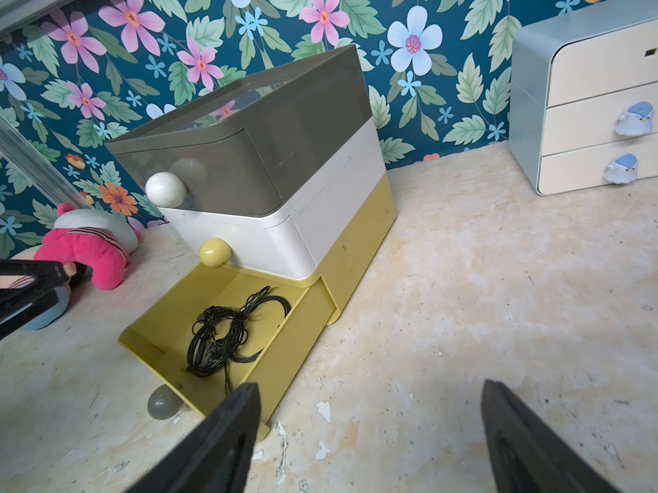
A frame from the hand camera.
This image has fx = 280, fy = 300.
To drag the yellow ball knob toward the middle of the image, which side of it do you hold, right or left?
Right.
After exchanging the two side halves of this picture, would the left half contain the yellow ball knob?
No.
